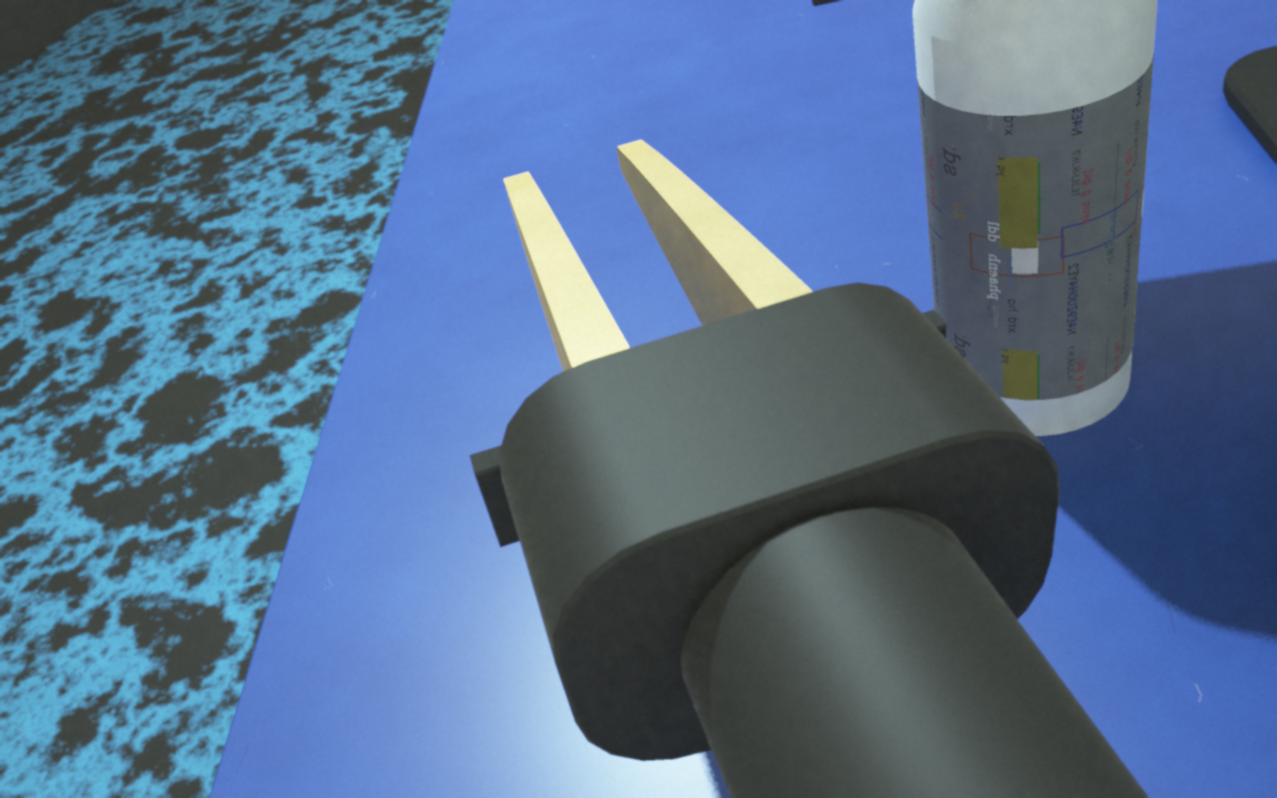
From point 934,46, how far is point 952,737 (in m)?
0.207

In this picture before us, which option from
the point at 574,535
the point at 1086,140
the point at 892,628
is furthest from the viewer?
the point at 1086,140

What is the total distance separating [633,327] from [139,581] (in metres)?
1.264

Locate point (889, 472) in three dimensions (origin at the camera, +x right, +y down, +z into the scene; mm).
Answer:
(35, 10, 153)

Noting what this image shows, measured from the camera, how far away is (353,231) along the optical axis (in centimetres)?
209.2

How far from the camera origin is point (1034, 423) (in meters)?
0.339

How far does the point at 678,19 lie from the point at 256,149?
6.830ft

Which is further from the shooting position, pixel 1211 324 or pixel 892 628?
pixel 1211 324

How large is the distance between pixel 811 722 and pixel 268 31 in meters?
3.387

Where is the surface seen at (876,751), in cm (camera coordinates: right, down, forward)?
(2.7, 4.0, 12.3)

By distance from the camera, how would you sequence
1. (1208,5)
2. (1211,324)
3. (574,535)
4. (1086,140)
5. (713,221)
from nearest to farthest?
(574,535) < (713,221) < (1086,140) < (1211,324) < (1208,5)

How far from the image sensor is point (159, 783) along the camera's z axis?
1209 millimetres

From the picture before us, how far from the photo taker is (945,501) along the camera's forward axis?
160 mm

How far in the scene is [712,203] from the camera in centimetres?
23.9

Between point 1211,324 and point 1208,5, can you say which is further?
point 1208,5

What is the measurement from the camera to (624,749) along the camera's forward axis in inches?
6.81

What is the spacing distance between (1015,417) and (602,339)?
2.86 inches

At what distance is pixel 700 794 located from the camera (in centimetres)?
27.7

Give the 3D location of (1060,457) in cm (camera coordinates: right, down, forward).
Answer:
(12.8, 1.8, 33.3)

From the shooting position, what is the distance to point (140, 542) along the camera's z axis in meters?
1.535

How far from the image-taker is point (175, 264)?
2161mm

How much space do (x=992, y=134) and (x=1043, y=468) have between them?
14.6cm
